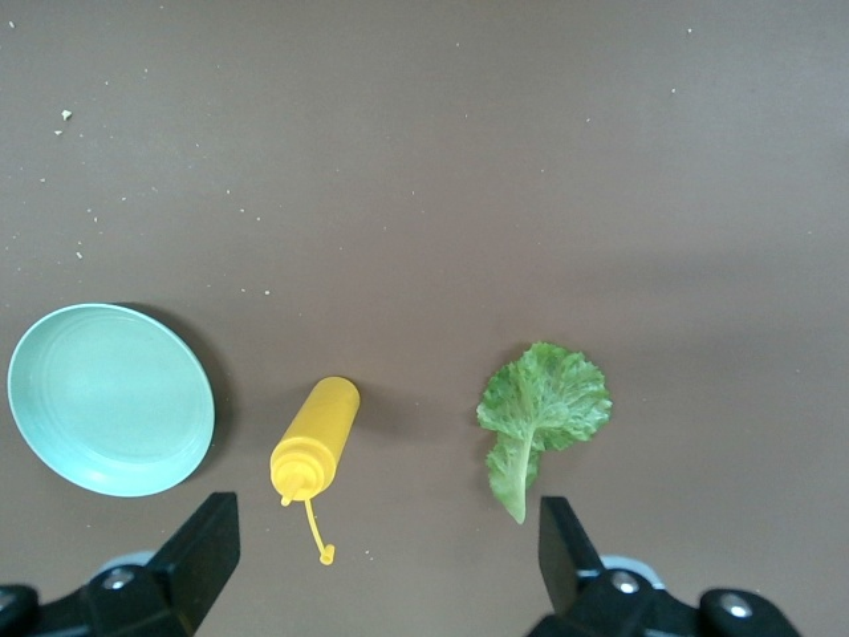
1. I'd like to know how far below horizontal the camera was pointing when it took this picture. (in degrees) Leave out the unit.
76
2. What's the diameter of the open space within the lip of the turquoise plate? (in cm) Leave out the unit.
19
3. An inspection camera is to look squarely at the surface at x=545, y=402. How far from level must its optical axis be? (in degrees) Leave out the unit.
79
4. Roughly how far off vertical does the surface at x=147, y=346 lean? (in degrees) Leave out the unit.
82
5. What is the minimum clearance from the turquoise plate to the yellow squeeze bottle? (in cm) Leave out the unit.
10
